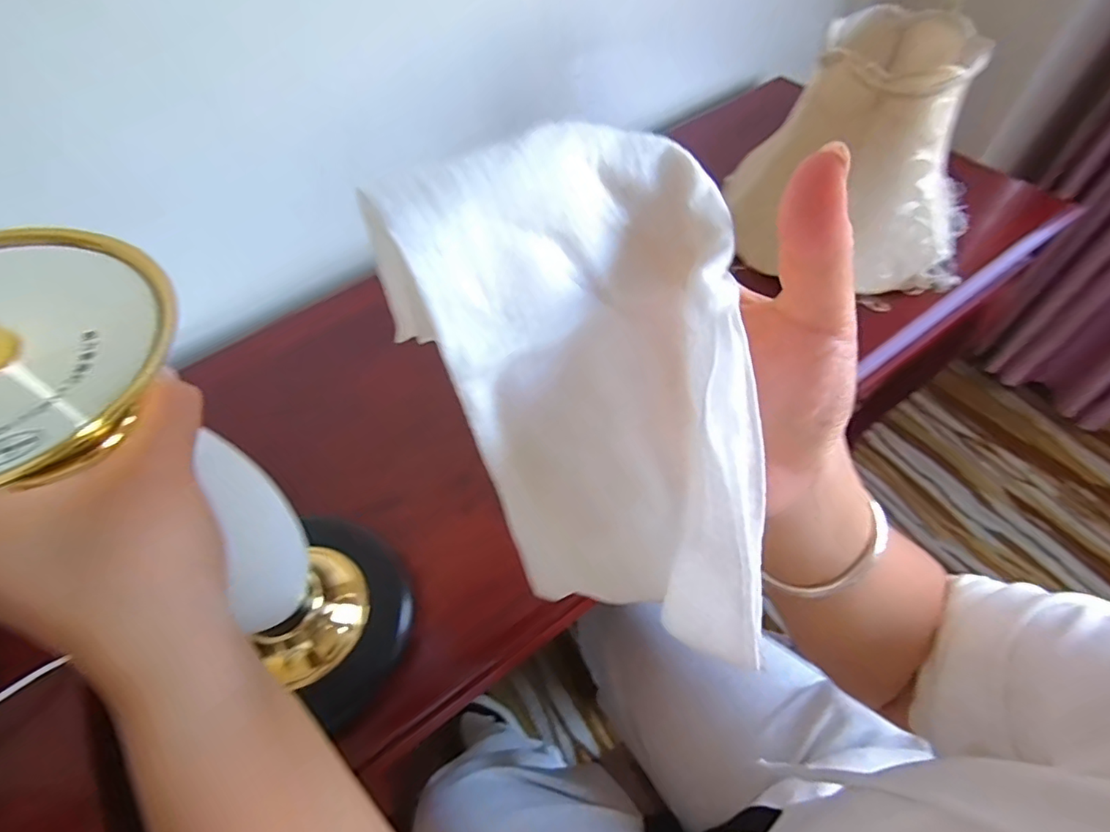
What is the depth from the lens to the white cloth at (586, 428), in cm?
16.7
